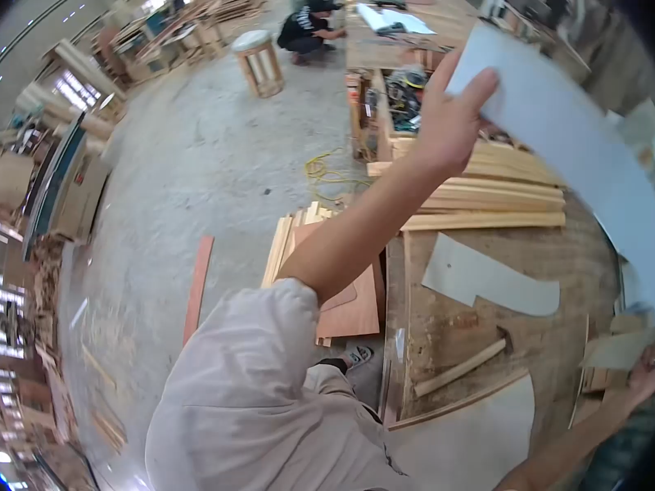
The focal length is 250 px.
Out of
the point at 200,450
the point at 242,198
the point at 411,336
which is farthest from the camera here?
the point at 242,198

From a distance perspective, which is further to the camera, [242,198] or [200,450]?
[242,198]

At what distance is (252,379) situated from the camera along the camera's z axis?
0.576 feet

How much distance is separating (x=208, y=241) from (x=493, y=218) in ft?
5.074

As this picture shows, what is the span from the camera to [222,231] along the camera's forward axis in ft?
5.079

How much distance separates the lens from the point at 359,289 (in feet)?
3.828

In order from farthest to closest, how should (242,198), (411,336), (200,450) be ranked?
(242,198) > (411,336) > (200,450)

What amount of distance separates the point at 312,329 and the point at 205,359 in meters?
0.121

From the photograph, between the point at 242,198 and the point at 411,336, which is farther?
the point at 242,198

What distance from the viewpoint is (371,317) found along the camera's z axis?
3.696ft

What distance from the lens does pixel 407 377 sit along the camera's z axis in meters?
0.593

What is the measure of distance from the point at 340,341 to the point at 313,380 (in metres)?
0.773

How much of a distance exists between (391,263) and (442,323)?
507mm

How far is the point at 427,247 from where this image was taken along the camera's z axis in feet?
2.289

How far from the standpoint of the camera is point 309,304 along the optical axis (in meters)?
0.280

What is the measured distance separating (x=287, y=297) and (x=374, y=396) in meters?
1.266

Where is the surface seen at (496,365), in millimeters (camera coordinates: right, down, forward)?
(507, 353, 563)

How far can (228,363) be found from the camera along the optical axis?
181 mm

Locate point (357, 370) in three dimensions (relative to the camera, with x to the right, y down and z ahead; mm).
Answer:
(168, 669, 1228)

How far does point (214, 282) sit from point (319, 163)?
1.017 metres

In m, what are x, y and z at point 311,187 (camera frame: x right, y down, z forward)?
(-0.100, -0.370, 1.592)

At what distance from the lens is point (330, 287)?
0.309 metres
